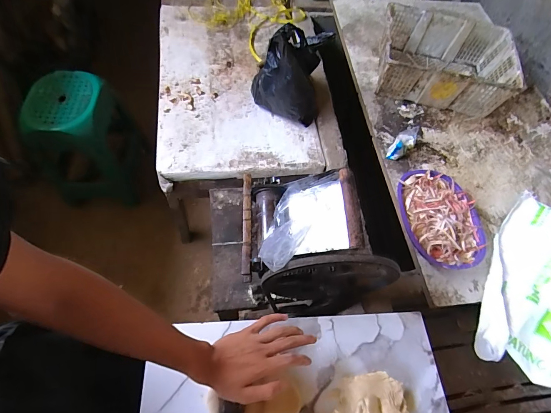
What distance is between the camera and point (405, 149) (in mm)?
1061

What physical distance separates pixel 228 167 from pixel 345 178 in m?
0.507

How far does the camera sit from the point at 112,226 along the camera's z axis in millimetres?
1529

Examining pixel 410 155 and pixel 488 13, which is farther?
pixel 488 13

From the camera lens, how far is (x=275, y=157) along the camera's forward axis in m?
1.057

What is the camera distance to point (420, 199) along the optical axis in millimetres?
913

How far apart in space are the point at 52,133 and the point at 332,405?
3.915ft

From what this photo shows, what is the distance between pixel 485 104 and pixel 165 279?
4.894ft

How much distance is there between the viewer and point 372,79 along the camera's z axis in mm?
1263

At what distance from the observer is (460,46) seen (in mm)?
1336

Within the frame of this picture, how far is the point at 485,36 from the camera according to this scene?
128.4cm

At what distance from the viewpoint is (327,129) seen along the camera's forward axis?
1144 millimetres

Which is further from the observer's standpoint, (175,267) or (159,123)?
(175,267)

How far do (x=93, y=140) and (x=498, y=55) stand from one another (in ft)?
5.098

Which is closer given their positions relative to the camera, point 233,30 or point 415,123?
point 415,123

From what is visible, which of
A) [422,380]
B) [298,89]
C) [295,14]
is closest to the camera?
[422,380]

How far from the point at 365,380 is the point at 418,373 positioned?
0.107m

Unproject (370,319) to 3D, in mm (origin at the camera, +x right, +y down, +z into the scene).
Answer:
(177, 209, 590)

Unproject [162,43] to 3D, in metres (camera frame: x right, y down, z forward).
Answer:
(-0.462, -0.667, 1.293)

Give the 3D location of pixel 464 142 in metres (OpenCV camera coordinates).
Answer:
(0.677, -0.230, 1.138)

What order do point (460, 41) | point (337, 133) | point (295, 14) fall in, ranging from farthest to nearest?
1. point (295, 14)
2. point (460, 41)
3. point (337, 133)

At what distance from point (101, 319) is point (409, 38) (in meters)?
1.479

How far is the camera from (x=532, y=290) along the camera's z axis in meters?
0.786
